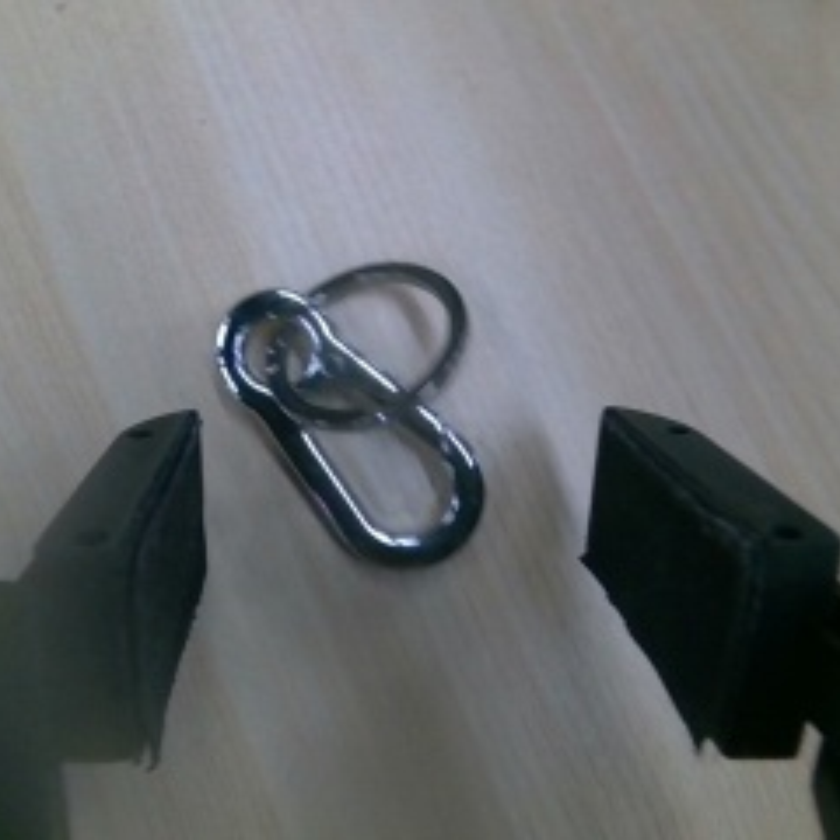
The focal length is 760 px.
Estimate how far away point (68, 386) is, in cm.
11.9
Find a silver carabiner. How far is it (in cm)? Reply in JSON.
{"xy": [278, 306], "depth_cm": 11.9}
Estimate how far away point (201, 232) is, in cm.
12.1
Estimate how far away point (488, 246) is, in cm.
12.3
